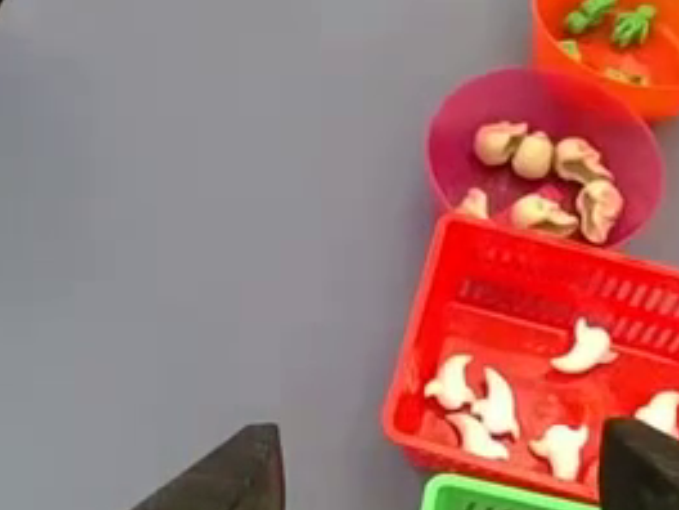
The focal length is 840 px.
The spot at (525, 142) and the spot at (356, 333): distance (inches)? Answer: About 5.4 in
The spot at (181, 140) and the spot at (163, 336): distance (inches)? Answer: About 4.8 in
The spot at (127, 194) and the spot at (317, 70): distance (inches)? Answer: About 5.3 in
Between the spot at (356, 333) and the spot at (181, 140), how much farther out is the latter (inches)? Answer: About 2.5 in
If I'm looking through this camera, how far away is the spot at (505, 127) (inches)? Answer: About 17.7 in
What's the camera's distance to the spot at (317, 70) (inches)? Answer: About 19.7 in
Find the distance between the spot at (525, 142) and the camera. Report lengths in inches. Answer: About 17.5 in
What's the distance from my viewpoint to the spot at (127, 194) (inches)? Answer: About 17.7 in
